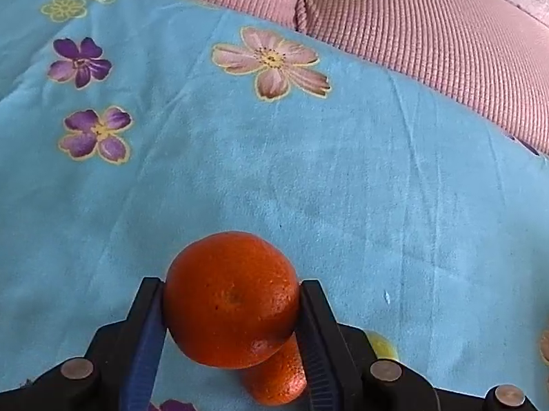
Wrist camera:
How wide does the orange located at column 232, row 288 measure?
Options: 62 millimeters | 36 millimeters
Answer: 36 millimeters
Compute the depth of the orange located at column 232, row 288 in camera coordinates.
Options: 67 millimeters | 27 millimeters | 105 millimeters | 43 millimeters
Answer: 105 millimeters
